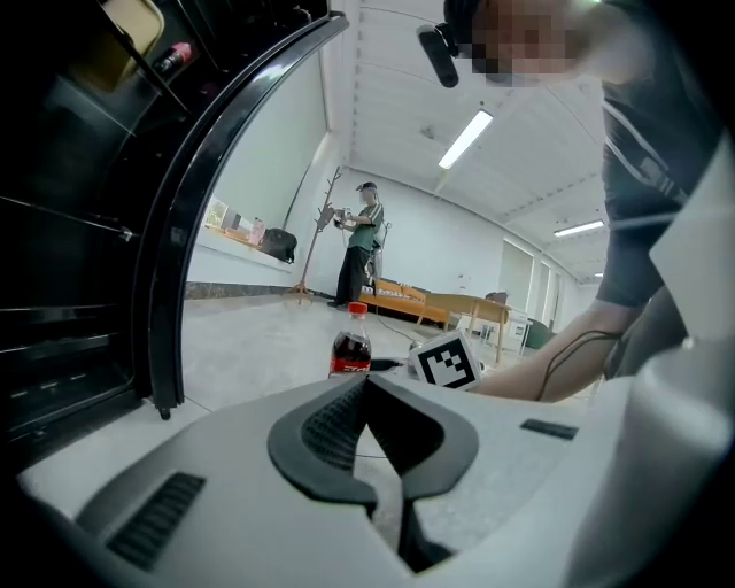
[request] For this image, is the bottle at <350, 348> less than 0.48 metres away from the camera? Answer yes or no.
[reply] Yes.
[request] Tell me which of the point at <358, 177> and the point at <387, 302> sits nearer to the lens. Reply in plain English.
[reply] Depth-wise, of the point at <358, 177> and the point at <387, 302>, the nearer is the point at <387, 302>.
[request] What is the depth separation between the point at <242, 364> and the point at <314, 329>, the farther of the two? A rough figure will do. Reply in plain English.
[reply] How much farther the point at <314, 329> is than the point at <242, 364> from the camera: 0.6 metres.
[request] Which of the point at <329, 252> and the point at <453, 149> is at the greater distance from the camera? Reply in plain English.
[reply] Of the point at <329, 252> and the point at <453, 149>, the one with the larger depth is the point at <329, 252>.
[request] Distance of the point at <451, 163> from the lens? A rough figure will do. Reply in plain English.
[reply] The point at <451, 163> sits 2.2 metres from the camera.
